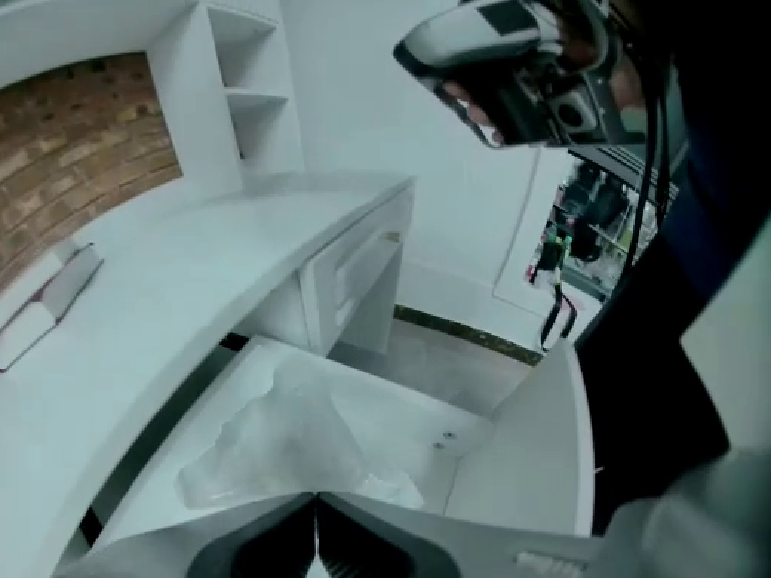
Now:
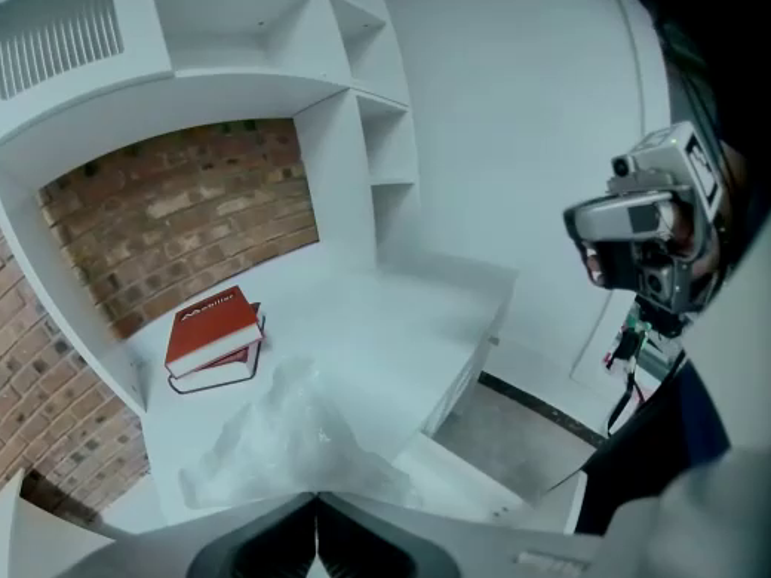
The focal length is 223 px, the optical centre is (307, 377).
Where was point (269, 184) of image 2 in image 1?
[119, 124]
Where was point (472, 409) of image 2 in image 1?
[395, 346]
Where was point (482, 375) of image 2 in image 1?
[399, 309]
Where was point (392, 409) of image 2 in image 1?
[198, 290]
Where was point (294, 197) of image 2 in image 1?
[151, 135]
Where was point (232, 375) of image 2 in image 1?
[32, 325]
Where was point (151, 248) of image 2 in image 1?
out of view
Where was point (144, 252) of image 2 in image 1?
out of view
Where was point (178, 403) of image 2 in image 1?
out of view
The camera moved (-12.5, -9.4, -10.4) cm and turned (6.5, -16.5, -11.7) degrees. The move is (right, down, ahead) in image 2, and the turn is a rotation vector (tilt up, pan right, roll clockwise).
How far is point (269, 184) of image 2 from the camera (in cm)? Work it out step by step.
Match in image 1: (119, 124)
Lens distortion: too large to triangulate
Depth ≈ 56.7 cm
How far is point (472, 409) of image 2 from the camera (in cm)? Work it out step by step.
Match in image 1: (395, 346)
Lens distortion: too large to triangulate
Depth ≈ 104.9 cm
